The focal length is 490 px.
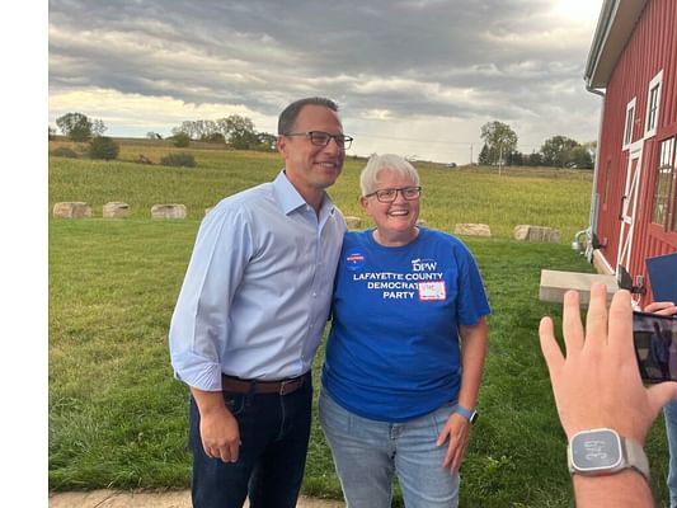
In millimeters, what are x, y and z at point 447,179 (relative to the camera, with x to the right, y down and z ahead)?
(453, -309, 2014)

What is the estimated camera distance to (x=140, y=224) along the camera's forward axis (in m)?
4.79

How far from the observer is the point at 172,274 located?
173 inches

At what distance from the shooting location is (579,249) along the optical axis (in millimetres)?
4658

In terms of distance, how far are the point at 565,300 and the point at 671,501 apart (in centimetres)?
122

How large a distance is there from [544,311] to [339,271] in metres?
2.66

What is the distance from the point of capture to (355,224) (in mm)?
2428

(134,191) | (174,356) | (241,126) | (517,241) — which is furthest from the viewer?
(517,241)

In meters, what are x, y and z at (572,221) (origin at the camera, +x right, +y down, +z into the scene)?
(1.70, -0.24, 3.45)

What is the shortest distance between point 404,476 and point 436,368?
0.26m

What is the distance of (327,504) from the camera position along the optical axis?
66.6 inches

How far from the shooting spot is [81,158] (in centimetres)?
216

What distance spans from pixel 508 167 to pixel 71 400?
232 centimetres

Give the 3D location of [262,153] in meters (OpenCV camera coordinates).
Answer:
(-0.29, -0.38, 1.91)

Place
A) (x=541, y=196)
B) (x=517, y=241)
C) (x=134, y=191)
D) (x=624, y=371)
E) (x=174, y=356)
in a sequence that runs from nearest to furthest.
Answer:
(x=624, y=371)
(x=174, y=356)
(x=541, y=196)
(x=134, y=191)
(x=517, y=241)

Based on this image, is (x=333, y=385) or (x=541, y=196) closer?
(x=333, y=385)

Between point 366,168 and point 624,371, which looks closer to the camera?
point 624,371

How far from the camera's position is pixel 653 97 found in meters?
2.57

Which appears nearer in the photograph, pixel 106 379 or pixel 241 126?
pixel 241 126

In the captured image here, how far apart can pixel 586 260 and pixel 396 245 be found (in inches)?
164

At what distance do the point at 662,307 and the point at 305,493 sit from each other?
5.00 feet

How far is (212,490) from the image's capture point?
3.42 feet

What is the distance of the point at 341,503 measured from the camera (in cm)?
169
